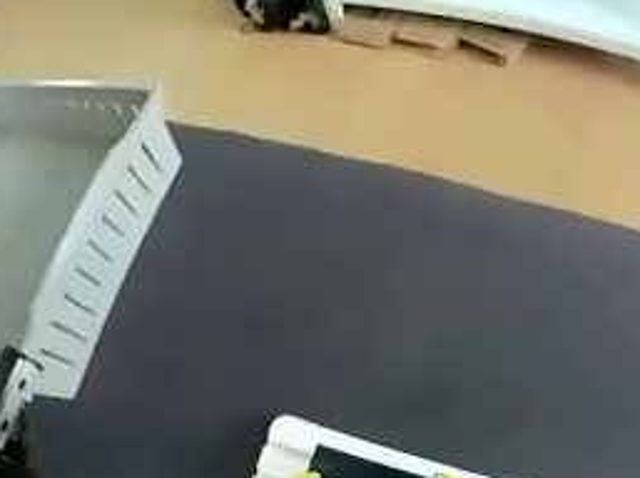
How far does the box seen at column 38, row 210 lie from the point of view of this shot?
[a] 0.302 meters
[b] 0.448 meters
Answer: [b] 0.448 meters
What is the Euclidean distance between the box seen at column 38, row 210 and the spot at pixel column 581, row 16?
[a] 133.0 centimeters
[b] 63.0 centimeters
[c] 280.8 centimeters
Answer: [a] 133.0 centimeters
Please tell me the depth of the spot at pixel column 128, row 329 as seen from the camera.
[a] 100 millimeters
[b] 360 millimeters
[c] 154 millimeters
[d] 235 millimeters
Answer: [b] 360 millimeters
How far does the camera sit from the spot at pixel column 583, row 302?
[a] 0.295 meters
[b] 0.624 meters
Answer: [a] 0.295 meters
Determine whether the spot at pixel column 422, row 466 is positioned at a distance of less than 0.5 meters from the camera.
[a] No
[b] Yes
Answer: [b] Yes
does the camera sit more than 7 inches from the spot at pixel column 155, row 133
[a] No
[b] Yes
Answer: [b] Yes
